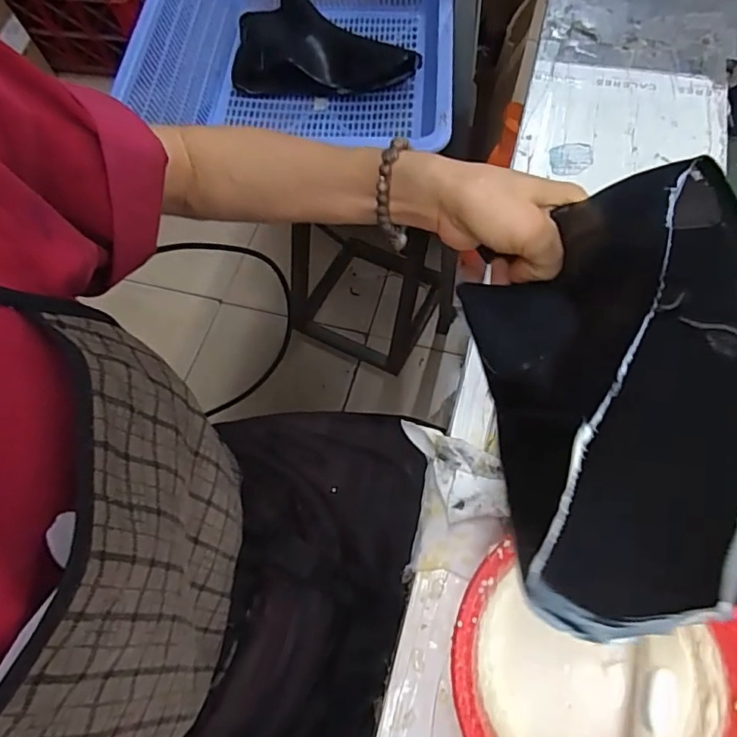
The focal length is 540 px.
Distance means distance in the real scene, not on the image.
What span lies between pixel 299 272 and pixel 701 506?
1127mm

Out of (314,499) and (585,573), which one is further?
(314,499)

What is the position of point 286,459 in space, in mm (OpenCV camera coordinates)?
(-74, 86, 535)

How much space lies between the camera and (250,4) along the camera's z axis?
0.858 metres

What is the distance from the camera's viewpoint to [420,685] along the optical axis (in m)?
0.410

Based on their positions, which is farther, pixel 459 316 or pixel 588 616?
pixel 459 316

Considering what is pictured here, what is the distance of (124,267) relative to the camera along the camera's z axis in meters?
0.372

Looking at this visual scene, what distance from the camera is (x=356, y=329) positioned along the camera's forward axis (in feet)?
4.551

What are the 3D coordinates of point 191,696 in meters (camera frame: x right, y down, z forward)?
(-0.091, 0.174, 0.310)

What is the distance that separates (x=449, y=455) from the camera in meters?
0.455

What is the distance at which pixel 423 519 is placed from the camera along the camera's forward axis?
0.456m

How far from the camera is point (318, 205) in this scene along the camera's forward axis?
39.1 centimetres

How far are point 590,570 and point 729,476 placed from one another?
0.375ft

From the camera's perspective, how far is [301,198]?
0.392 m

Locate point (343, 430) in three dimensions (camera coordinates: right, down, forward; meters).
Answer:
(-0.023, 0.065, 0.585)

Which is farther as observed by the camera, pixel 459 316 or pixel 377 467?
pixel 459 316

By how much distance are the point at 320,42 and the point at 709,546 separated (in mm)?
765

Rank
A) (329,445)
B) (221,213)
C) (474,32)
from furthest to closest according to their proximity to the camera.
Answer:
(474,32) → (329,445) → (221,213)

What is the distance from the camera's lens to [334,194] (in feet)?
1.241

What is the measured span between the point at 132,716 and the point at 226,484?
0.124 meters

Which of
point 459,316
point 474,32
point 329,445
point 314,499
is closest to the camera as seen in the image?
point 314,499

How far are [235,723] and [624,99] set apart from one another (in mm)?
722

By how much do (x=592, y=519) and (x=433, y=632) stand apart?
0.151 m
